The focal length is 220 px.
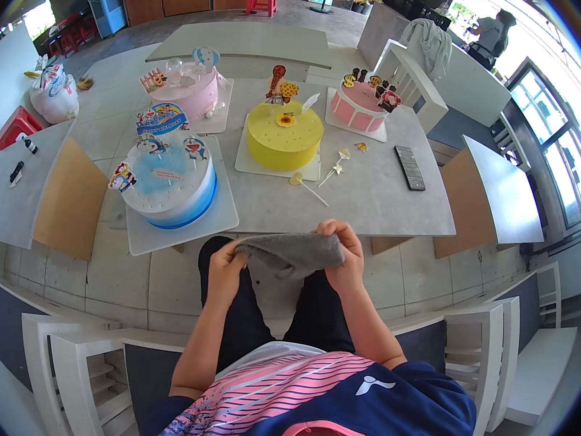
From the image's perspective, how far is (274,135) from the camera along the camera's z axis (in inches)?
18.70

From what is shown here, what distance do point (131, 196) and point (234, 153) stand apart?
27.5 centimetres

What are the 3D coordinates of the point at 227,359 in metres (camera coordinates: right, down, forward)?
(-0.129, 0.298, 0.389)

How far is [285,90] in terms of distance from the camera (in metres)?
0.471

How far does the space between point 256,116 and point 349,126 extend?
0.299m

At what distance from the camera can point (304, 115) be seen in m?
0.509

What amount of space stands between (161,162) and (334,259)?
1.230 feet

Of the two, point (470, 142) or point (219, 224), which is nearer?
point (219, 224)

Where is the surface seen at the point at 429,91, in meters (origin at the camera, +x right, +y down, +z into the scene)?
(0.676, -0.609, 0.793)

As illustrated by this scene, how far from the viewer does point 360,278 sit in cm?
30.1

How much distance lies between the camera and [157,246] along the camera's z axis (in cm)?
41.9

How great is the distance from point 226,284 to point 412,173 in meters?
0.602

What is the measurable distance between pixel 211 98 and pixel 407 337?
1.016 metres

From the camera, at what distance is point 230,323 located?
0.431m

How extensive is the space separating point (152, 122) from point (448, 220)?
846mm

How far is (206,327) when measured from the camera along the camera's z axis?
288mm

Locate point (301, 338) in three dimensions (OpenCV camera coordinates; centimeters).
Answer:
(3.0, 30.3, 50.6)

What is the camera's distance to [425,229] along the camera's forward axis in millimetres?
558

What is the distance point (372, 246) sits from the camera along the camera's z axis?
1.017 meters
